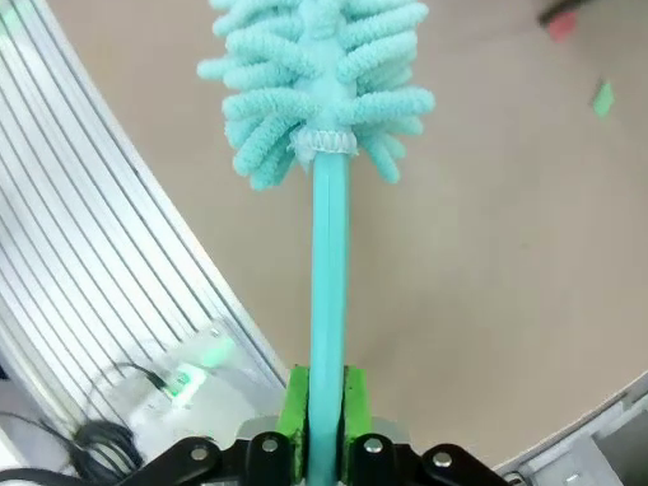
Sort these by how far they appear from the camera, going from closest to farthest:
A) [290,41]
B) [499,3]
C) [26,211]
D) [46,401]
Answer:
1. [290,41]
2. [499,3]
3. [26,211]
4. [46,401]

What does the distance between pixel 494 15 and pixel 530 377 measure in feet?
1.200

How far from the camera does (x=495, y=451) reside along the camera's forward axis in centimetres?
46.6

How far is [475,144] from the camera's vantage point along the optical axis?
1.306 feet

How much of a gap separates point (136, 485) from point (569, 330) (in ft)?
1.512

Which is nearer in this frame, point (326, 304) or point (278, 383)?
point (326, 304)

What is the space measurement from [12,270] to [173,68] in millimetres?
452

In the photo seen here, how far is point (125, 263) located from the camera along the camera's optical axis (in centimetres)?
58.7

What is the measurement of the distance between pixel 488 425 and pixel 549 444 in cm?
139.3

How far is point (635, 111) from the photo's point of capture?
0.379 m

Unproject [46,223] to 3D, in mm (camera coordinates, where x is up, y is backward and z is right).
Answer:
(31, -582, -403)

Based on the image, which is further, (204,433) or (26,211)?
(26,211)

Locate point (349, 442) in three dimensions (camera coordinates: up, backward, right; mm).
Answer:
(-50, -107, 7)

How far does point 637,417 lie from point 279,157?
1969 millimetres

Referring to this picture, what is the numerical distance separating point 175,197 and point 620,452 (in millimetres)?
1950

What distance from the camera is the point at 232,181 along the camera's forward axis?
41.7 cm

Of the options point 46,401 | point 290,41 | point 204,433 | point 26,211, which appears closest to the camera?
point 290,41

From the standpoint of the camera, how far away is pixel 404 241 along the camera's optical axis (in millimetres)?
421

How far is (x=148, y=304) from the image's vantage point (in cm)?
59.7

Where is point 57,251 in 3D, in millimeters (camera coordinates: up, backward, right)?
(-10, -590, -387)

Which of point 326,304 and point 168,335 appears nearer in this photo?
point 326,304

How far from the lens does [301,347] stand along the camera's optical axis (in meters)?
0.448

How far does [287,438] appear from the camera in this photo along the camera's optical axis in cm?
10.3
